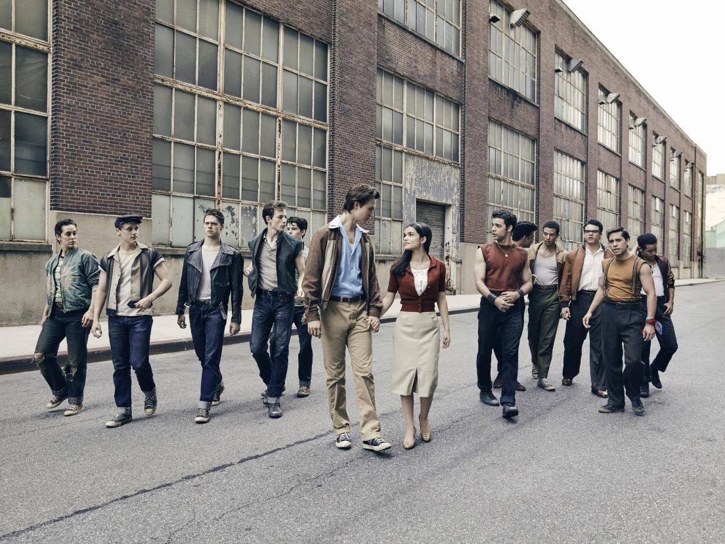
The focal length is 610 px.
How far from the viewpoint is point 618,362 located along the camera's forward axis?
5.64 meters

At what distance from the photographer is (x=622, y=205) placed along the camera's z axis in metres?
37.9

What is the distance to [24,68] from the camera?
11.0m

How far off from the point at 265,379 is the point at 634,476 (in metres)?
3.35

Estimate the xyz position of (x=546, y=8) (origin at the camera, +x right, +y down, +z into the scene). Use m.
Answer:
(8.31, -11.93, 27.39)

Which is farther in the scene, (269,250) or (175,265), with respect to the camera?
(175,265)

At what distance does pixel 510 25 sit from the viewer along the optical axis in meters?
25.0

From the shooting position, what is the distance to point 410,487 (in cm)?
363

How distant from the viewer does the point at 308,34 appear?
53.1ft

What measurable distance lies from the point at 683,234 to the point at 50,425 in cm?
5615

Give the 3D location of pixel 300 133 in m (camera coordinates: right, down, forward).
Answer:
(-1.65, -3.68, 16.11)

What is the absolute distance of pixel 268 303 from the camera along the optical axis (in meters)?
5.56

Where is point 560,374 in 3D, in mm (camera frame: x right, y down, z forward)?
(2463, 1270, 7527)

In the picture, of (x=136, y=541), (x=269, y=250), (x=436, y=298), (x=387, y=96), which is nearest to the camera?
(x=136, y=541)

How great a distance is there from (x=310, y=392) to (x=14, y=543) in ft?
11.7

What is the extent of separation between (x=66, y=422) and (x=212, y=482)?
2109 millimetres

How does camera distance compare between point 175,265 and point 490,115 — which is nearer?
point 175,265

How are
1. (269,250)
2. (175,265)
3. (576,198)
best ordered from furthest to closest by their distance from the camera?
(576,198)
(175,265)
(269,250)

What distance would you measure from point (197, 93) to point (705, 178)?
60218mm

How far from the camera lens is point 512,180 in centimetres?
2548

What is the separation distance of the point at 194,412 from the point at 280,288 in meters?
1.36

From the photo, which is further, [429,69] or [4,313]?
[429,69]

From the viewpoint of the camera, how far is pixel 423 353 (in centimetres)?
441
